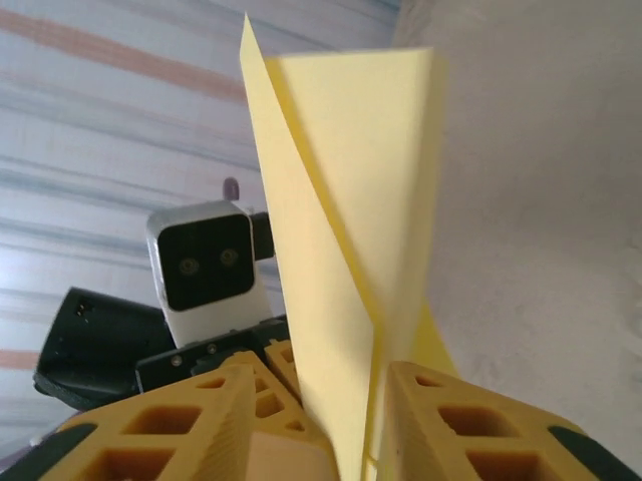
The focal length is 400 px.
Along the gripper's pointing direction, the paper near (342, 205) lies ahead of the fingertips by 32 mm.
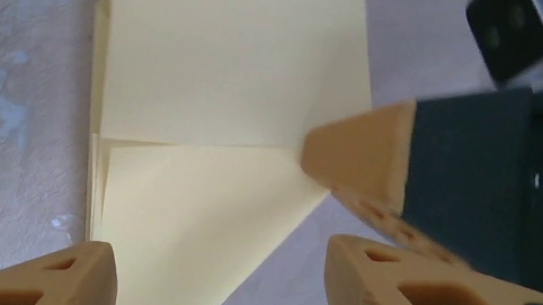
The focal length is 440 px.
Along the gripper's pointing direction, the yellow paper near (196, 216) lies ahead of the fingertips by 52 mm.
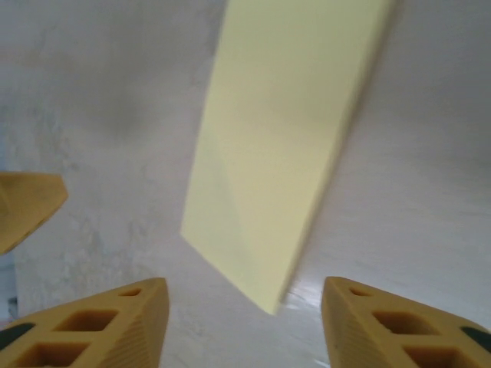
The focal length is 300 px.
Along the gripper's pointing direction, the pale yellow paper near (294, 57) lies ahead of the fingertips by 110 mm.
